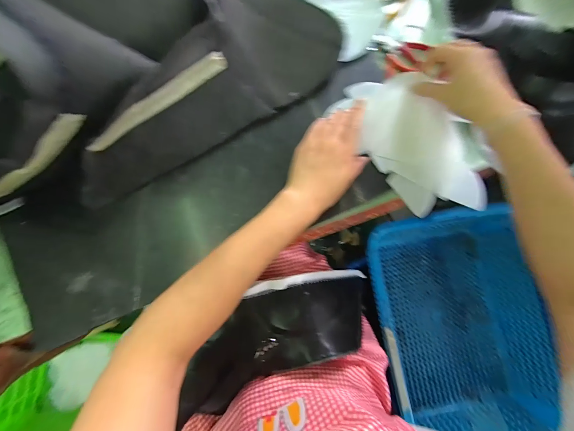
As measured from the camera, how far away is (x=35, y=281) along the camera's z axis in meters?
0.330

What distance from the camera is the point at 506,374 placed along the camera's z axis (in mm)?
585

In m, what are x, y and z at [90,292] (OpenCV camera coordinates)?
(-0.257, 0.100, 0.329)

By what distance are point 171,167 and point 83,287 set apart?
0.631ft

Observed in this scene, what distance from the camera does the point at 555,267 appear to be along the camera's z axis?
10.62 inches

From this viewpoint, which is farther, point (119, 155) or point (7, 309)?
point (7, 309)

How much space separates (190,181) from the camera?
0.359 meters

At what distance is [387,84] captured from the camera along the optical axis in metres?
0.387

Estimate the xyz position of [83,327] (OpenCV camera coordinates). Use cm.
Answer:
(-26.0, 14.3, 32.2)

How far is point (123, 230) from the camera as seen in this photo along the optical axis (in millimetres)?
345

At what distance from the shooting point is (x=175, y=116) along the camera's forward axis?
1.035ft

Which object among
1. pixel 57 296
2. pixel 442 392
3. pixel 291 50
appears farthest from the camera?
pixel 442 392

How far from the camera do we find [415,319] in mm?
615

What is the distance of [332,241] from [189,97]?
0.914m

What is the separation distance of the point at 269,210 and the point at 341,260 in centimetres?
88.2

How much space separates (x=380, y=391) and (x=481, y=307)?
38.2 cm

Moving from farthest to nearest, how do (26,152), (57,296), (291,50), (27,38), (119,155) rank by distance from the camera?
(291,50) > (57,296) > (119,155) > (26,152) > (27,38)

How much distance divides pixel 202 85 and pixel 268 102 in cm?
9.4

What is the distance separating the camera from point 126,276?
0.336 meters

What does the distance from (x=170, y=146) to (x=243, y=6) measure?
0.865 feet

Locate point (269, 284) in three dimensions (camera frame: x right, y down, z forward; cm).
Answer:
(-2.7, 10.8, 39.2)

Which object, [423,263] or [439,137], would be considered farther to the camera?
[423,263]

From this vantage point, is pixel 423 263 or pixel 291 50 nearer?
pixel 291 50
